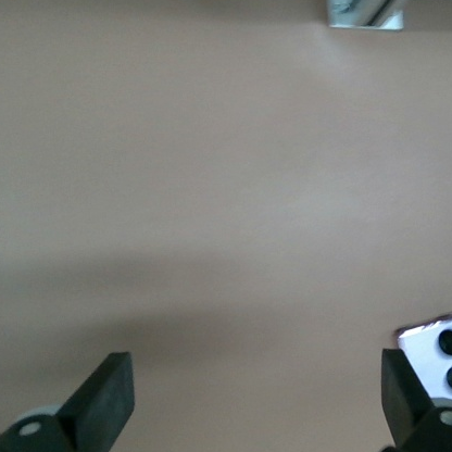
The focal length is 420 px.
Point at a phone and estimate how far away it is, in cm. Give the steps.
Pixel: (442, 355)
Endpoints: (429, 322), (448, 398)
Span in pixels = √((448 - 429)² + (398 - 322)²) = 78 px
Real span ≈ 8.2 cm
Distance from the camera = focal length × real span / span in pixels = 420 × 8.2 / 78 = 44.2 cm
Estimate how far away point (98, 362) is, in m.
0.401
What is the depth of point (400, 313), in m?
0.458
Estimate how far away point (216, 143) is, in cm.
43.2
